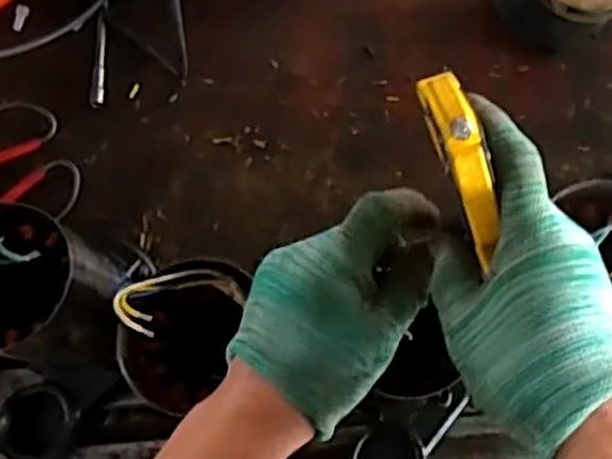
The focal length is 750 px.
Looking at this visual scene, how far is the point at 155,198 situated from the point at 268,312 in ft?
0.982

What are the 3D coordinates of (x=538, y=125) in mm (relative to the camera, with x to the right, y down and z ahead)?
(213, -94, 661)

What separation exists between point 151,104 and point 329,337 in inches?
15.01

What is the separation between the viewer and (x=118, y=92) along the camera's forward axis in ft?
2.276

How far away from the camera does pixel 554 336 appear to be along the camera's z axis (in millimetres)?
318

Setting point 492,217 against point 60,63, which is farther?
point 60,63

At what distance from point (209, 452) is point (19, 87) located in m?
0.449

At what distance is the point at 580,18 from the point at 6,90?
1.695 feet

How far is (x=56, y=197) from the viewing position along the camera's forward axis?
26.37 inches

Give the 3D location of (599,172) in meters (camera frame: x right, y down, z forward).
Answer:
(0.261, -0.050, 0.641)

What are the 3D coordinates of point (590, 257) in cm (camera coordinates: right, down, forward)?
(13.3, 1.3, 34.1)

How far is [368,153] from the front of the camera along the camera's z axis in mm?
665

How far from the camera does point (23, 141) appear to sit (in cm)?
68.1

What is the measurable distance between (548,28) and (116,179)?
1.355ft

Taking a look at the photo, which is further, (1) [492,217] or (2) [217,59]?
(2) [217,59]

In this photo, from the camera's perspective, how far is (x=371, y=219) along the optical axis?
1.292 ft

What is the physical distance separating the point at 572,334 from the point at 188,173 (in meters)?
0.427

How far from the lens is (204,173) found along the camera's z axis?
67.2cm

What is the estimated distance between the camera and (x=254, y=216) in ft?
2.182

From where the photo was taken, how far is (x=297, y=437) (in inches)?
15.82
